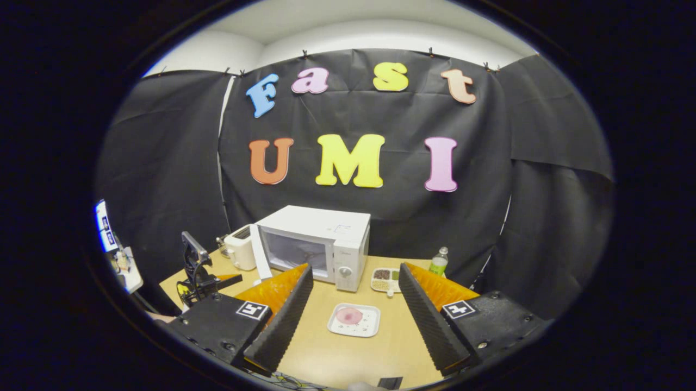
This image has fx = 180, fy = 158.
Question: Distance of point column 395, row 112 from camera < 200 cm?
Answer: yep

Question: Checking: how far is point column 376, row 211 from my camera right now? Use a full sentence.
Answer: The z-distance from the camera to point column 376, row 211 is 89.7 cm.

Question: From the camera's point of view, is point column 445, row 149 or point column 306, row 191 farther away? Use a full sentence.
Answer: When point column 306, row 191 and point column 445, row 149 are compared by camera distance, the farther is point column 306, row 191.

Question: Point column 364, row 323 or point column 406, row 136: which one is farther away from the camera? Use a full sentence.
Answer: As for point column 364, row 323 and point column 406, row 136, the farther away is point column 406, row 136.

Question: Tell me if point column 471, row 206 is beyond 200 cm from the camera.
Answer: nope

